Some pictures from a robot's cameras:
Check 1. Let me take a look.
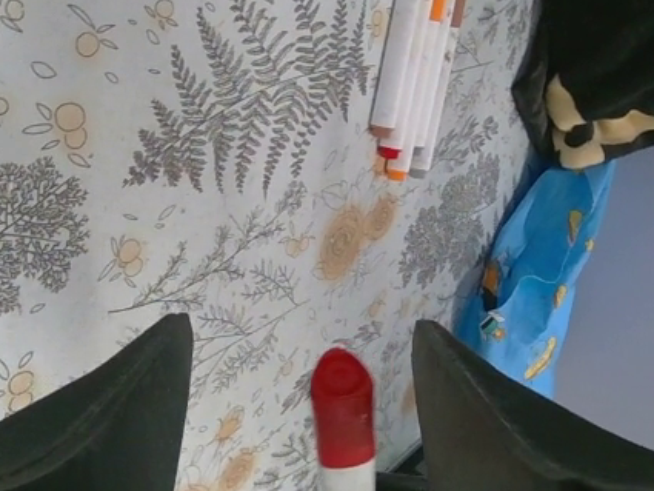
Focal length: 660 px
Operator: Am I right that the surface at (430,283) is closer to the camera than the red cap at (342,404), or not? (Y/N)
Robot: N.
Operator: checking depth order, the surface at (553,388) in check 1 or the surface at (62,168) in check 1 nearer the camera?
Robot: The surface at (62,168) in check 1.
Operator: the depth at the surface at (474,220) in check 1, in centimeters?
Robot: ~54.3 centimeters.
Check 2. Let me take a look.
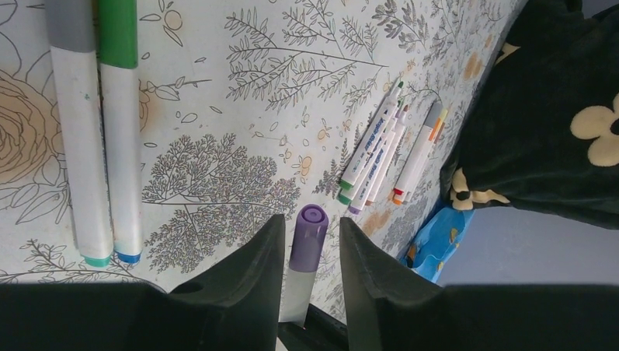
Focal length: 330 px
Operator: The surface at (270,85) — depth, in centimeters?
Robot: ~19.5 centimeters.
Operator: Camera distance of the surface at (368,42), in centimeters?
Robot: ~25.0 centimeters.
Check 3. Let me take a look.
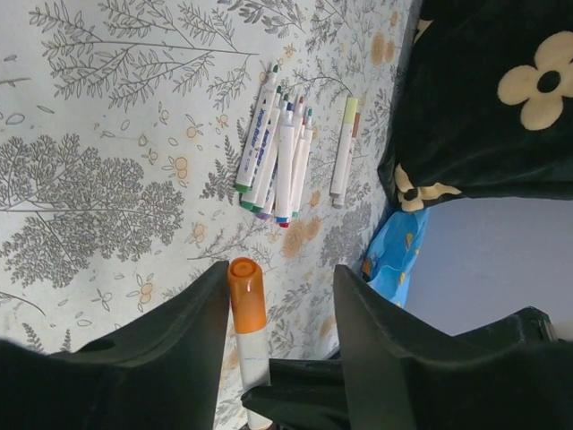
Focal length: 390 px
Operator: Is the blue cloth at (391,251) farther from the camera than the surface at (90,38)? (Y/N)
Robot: Y.
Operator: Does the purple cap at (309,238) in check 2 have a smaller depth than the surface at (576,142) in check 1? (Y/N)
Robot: Y.
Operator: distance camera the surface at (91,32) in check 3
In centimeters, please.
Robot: ~20.7 centimeters.
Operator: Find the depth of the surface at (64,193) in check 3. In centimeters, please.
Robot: ~21.8 centimeters.
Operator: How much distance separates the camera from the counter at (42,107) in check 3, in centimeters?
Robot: ~19.7 centimeters.
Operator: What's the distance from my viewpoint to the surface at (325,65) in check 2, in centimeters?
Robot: ~22.4 centimeters.
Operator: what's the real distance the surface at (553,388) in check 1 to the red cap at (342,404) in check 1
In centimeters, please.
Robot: ~73.3 centimeters.
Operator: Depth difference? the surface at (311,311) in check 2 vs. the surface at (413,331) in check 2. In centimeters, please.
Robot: ~12.4 centimeters.
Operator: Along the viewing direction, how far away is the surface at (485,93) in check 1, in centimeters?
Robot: ~48.2 centimeters.
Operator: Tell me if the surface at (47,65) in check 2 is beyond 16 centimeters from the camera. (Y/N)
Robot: N.
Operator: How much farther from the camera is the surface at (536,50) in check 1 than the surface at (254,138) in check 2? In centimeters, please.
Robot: 31.4 centimeters.
